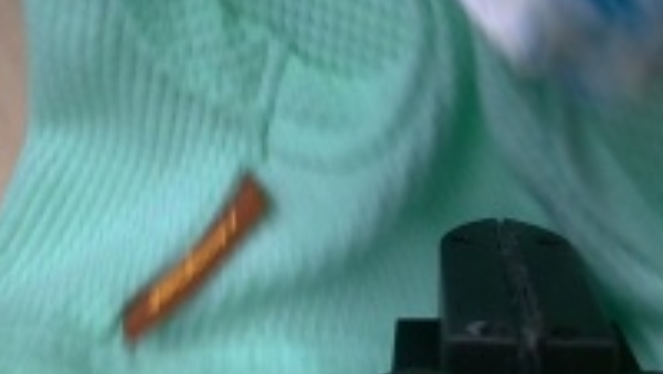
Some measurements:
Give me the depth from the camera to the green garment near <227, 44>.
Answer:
15.3 cm
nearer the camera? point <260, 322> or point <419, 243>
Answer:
point <419, 243>
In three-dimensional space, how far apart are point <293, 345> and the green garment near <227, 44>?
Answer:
6.7 cm
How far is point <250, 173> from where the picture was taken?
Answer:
13.4 cm
